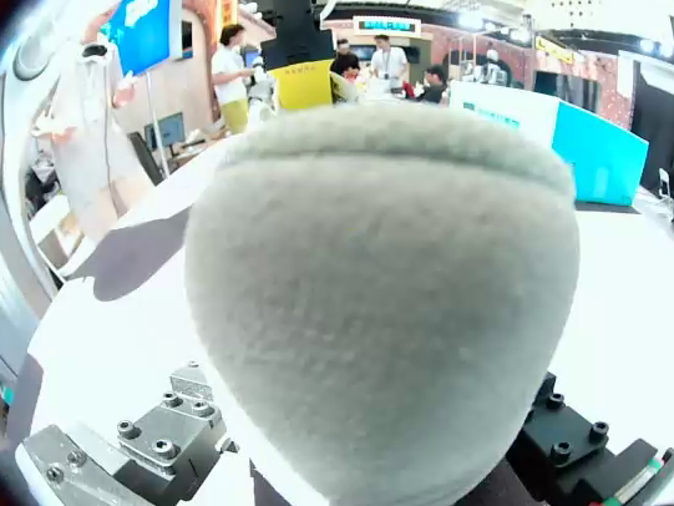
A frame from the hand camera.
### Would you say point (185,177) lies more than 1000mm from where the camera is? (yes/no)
No.

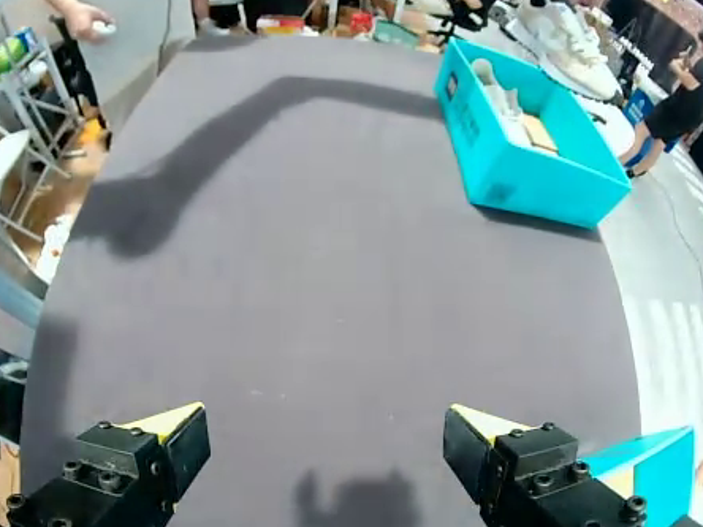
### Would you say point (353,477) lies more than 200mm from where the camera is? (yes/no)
Yes.

